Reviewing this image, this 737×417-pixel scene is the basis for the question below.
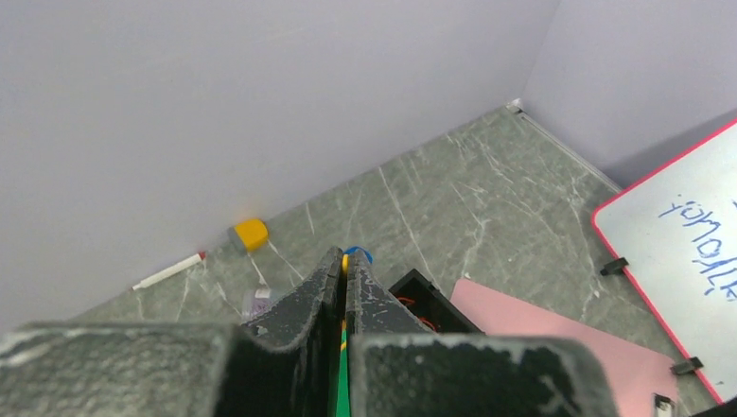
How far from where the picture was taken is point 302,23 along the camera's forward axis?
460mm

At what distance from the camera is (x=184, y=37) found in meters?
0.39

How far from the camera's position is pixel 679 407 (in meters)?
0.52

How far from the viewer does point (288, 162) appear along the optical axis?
60.2 centimetres

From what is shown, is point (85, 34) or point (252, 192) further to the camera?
point (252, 192)

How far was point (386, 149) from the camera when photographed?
28.65 inches

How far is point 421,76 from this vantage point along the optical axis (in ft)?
2.12

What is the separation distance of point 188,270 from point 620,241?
654mm

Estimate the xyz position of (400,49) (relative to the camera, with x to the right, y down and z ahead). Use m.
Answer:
(0.046, -0.226, 0.580)

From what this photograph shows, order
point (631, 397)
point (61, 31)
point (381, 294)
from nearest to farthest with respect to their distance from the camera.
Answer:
point (381, 294)
point (61, 31)
point (631, 397)

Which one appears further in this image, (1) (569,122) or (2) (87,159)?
(1) (569,122)

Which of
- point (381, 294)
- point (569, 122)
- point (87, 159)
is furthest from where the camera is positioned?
point (569, 122)

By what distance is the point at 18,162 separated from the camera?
0.38m

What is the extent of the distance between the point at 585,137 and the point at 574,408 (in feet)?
2.92

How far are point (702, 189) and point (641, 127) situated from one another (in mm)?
183

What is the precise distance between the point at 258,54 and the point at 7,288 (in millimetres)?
403

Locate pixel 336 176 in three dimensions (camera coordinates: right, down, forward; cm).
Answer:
(-5.5, -5.5, 69.3)

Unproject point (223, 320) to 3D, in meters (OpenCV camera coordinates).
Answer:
(-0.201, 0.155, 0.563)

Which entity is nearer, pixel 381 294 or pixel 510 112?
pixel 381 294

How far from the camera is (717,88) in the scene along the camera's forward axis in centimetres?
59.3

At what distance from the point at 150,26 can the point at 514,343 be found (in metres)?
0.44

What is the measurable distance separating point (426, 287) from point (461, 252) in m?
0.15

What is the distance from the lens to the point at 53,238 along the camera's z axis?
1.512 ft
